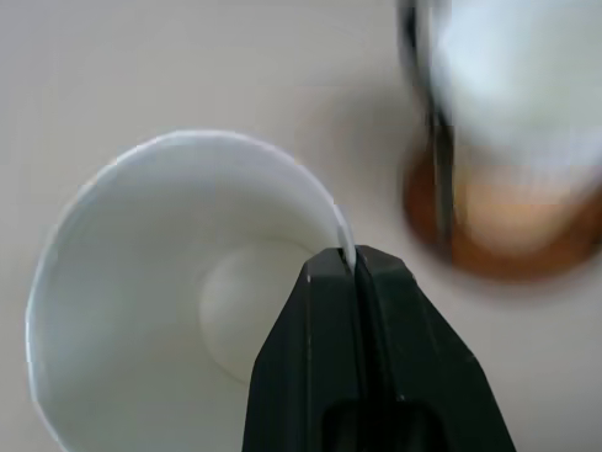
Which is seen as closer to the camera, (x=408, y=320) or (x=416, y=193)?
(x=408, y=320)

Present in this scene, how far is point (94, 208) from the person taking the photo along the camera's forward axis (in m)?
0.102

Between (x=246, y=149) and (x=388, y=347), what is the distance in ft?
0.154

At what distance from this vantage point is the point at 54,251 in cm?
10.0

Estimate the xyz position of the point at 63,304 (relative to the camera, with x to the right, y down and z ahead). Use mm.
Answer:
(-51, 17, 102)

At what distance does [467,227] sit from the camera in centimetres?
23.2

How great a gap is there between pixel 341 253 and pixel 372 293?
1.8 centimetres

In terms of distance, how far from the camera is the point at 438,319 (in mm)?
69

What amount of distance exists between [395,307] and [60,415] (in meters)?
0.068

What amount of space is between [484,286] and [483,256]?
1.4 cm

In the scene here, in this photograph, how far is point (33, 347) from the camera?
0.314ft

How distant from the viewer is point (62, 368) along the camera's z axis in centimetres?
9.8

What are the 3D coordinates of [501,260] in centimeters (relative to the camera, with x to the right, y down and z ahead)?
(9.5, 1.6, 22.9)

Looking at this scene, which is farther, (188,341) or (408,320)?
(188,341)

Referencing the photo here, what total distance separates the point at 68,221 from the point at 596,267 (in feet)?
0.727

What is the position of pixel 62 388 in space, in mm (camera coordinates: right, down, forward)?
(-48, 33, 96)

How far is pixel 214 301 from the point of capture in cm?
15.4

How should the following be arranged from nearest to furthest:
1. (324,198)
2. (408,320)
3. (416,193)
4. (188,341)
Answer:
(408,320)
(324,198)
(188,341)
(416,193)

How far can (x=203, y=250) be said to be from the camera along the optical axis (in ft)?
0.463

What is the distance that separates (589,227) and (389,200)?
0.308 ft

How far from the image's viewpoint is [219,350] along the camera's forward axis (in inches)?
6.02

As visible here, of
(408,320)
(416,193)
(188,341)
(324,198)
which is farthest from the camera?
(416,193)
